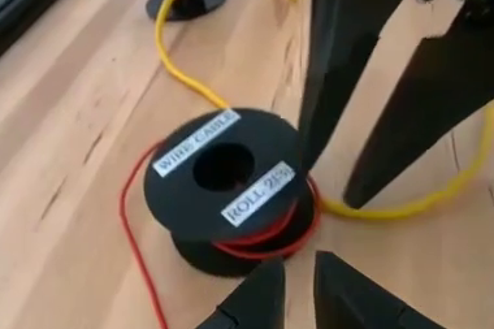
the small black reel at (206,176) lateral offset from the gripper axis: 3.5 cm to the left.
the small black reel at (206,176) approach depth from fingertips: 7.5 cm.
